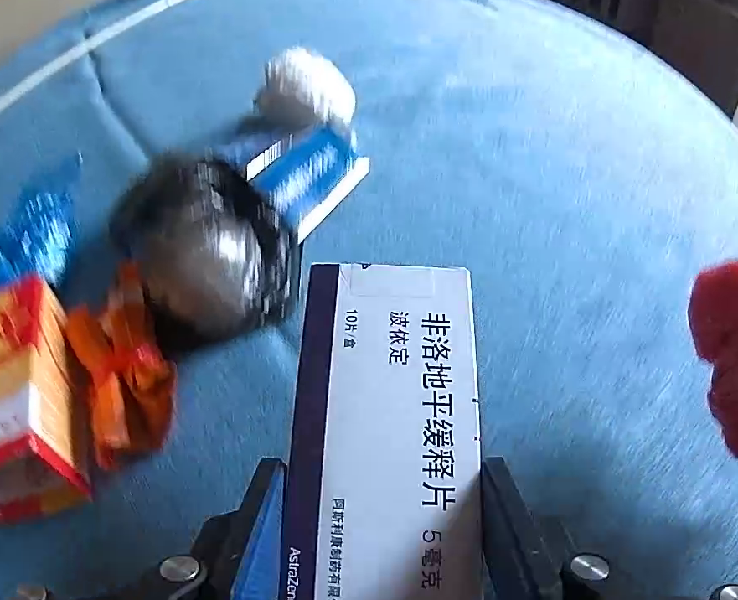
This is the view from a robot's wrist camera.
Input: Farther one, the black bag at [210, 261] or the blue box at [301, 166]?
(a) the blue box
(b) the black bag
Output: a
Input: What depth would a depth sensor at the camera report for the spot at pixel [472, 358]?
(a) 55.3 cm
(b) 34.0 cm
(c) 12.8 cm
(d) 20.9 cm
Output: c
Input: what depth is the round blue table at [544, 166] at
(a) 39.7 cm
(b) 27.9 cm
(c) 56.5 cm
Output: b
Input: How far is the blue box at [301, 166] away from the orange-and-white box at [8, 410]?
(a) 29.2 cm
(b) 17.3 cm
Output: b
